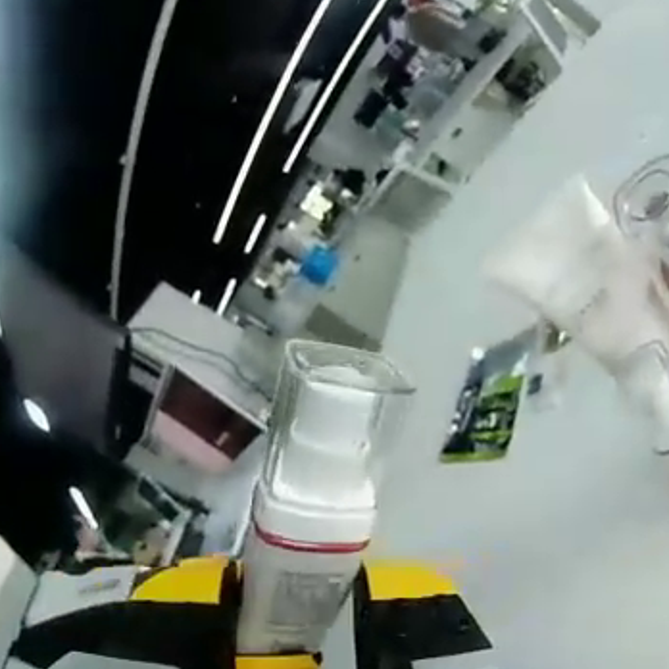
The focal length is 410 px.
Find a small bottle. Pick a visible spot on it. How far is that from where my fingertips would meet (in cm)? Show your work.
Where the fingertips would meet: pixel (325, 551), depth ≈ 12.8 cm
Small bottle: pixel (339, 406), depth ≈ 8.3 cm
Forward = object depth − fingertip depth = 8.3 − 12.8 = -4.5 cm
Right of the fingertips ≈ -0.2 cm
Down from the fingertips ≈ -5.1 cm
Total distance = √(forward² + right² + down²) = √((-4.5)² + (-0.2)² + (-5.1)²) = 6.8 cm
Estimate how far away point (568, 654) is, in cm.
16.7
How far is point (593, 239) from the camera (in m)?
0.122
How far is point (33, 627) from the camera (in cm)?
13.0
